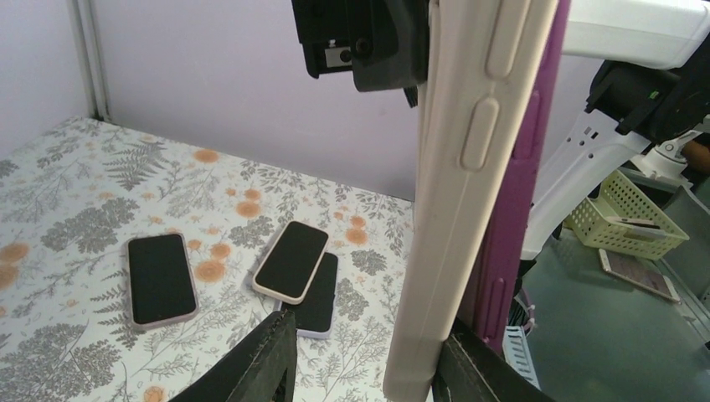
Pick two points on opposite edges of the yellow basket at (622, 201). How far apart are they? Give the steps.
Physical size ≈ 20.9 cm
Edges: (594, 199), (656, 259)
Size in pixels = √((656 - 594)² + (259 - 199)²) = 86 px
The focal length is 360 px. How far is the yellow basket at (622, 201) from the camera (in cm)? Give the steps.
Depth = focal length · physical size / size in pixels = 360 · 20.9 / 86 = 87.5 cm
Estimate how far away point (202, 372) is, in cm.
40.9
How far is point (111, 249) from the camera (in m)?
0.50
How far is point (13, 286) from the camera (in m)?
0.43
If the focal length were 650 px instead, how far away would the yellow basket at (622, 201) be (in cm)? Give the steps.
Depth = focal length · physical size / size in pixels = 650 · 20.9 / 86 = 158.0 cm
